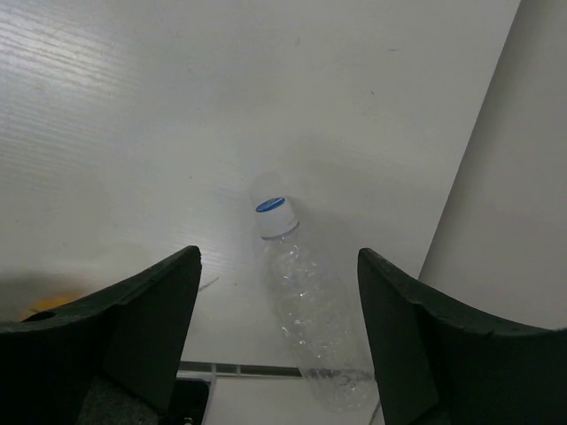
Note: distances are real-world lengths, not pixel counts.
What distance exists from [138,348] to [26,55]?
23.6 cm

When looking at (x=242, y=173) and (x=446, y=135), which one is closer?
(x=242, y=173)

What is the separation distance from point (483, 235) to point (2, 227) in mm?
400

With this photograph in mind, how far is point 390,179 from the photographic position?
32.9cm

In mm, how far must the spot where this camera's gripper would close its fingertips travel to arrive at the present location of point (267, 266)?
172

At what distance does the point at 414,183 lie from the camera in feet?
1.107

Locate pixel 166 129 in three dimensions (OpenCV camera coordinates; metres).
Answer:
(-0.095, -0.061, 0.263)

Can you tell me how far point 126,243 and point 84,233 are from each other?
1.21 inches

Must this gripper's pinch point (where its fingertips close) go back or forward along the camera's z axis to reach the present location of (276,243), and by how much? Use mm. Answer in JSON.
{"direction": "forward", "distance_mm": 165}

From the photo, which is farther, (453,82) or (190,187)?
(453,82)

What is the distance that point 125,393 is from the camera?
85mm

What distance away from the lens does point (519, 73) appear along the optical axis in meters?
0.328

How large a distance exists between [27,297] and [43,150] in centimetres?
11.5

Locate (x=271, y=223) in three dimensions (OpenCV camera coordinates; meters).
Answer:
(-0.017, 0.011, 0.293)

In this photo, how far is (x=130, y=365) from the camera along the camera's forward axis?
87mm

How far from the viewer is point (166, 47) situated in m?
0.248

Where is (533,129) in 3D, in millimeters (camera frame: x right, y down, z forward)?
(215, -71, 305)

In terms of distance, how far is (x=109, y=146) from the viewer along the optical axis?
0.255 metres

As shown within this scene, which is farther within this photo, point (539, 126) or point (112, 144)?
point (539, 126)

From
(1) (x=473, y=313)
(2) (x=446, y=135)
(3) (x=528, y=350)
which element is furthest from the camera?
(2) (x=446, y=135)

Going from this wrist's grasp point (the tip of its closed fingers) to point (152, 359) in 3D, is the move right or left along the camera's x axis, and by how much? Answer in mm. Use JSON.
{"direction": "left", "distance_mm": 35}

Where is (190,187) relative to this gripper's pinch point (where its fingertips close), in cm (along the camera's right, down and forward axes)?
(-7.6, -3.7, 13.0)

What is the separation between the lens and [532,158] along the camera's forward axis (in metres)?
0.300

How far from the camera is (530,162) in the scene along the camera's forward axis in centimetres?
30.2

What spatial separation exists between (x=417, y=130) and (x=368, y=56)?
0.274 feet

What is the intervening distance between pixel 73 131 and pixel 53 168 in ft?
0.101

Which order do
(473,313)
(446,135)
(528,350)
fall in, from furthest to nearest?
1. (446,135)
2. (473,313)
3. (528,350)
